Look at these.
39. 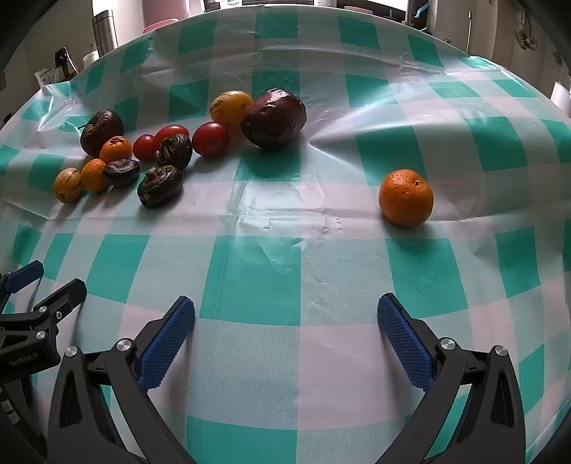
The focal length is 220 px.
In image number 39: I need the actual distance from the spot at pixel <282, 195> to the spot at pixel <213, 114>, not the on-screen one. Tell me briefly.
About 11.8 centimetres, straight-line.
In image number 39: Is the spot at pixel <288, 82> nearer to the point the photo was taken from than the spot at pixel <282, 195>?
Nope.
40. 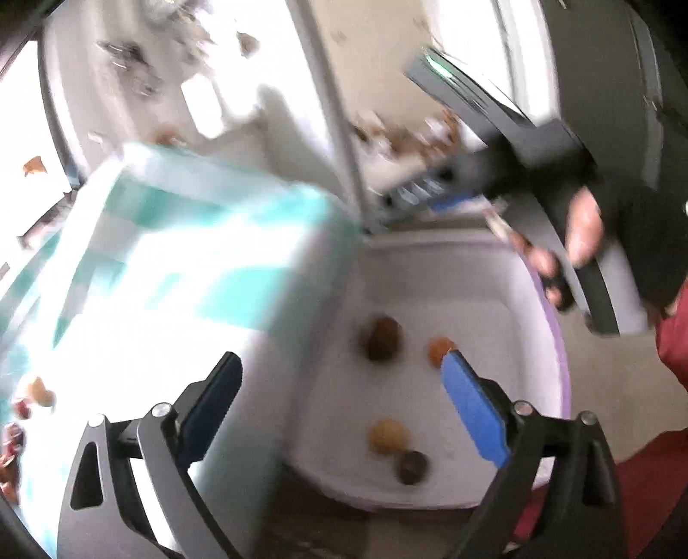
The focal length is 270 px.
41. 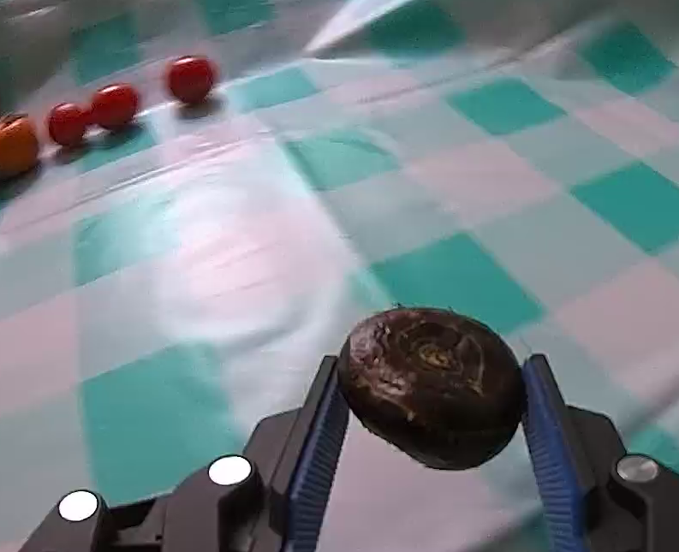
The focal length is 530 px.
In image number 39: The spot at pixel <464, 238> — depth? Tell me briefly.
Looks like 13.5 centimetres.
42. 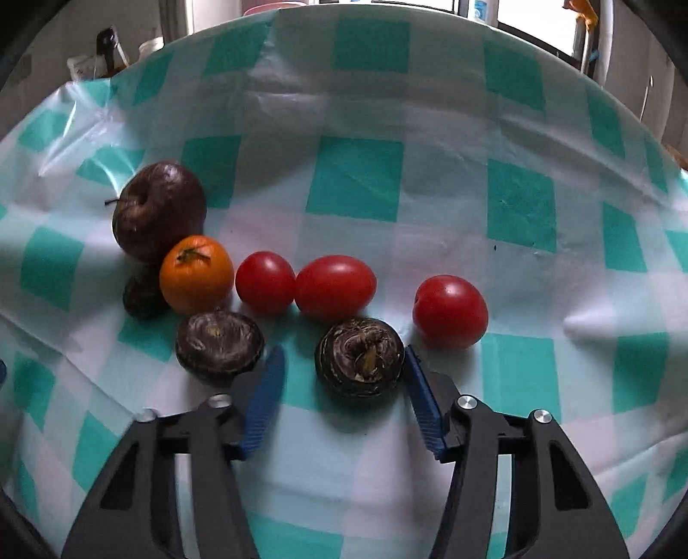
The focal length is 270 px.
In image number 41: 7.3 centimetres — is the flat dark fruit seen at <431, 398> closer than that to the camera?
Nope.
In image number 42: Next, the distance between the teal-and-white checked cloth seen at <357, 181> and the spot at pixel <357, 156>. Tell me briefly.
~1.7 centimetres
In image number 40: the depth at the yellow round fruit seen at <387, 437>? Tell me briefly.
Maybe 26.5 centimetres.
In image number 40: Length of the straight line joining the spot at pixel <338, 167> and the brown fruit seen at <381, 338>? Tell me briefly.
About 103.6 centimetres, straight-line.
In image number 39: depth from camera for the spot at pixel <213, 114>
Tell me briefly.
Somewhere near 18.9 centimetres.
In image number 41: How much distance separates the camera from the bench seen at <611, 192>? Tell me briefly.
Maybe 22.3 centimetres.
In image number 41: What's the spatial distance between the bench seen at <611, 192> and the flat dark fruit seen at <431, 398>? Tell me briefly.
approx 17.7 centimetres
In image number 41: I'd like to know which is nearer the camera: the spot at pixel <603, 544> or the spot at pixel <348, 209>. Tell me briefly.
The nearer one is the spot at pixel <603, 544>.
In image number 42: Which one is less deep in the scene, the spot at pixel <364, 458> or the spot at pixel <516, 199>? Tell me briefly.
The spot at pixel <364, 458> sits closer.
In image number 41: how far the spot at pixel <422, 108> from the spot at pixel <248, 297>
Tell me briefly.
16.7 centimetres or so.
